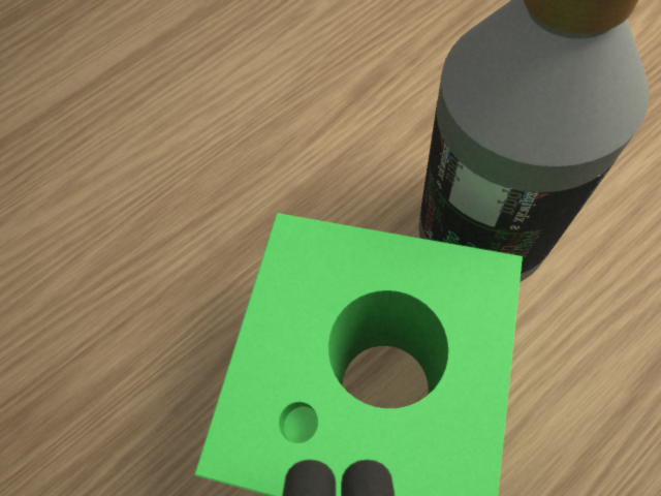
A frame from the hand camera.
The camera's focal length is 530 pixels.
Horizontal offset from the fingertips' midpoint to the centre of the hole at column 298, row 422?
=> 1 inch
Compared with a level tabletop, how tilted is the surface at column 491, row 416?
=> 0 degrees
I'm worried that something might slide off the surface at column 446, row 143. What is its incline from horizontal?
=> 89 degrees
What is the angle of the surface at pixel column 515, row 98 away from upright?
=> 33 degrees
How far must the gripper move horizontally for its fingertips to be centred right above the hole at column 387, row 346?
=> 2 inches
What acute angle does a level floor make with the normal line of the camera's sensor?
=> 65 degrees
